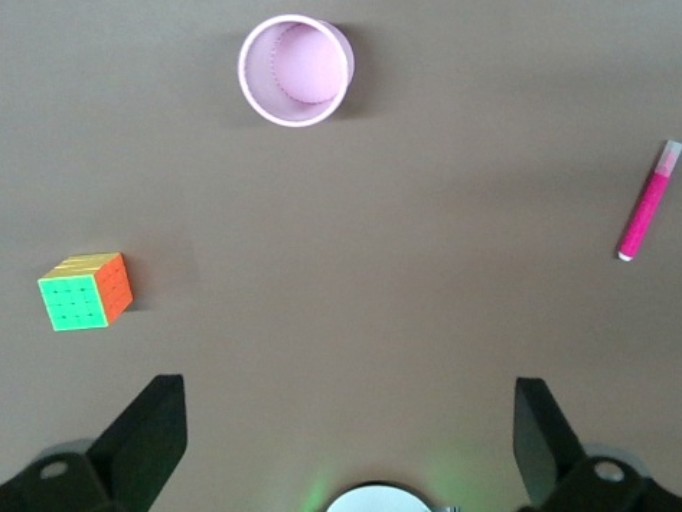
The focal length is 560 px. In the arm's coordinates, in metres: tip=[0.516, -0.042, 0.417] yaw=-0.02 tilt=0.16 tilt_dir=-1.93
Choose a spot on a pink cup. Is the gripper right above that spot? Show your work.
Pink cup: pixel (296, 65)
Spot straight below the gripper: (396, 164)
Offset right in the image: about -0.095 m
Offset up in the image: about 0.100 m
Image right, in the arm's axes = (cos(yaw), sin(yaw)) = (cos(-0.02), sin(-0.02)) = (1.000, -0.020)
Image up, in the arm's axes = (-sin(yaw), cos(yaw)) = (0.020, 1.000)
Move = offset right * image right + offset up * image up = -0.095 * (1.000, -0.020) + 0.100 * (0.020, 1.000) = (-0.093, 0.102) m
New position = tip + move = (0.516, -0.042) + (-0.093, 0.102) = (0.423, 0.060) m
Length of the move = sqrt((-0.093)^2 + 0.102^2) = 0.138 m
Lined up (within 0.02 m)? 0.138 >= 0.02, so no
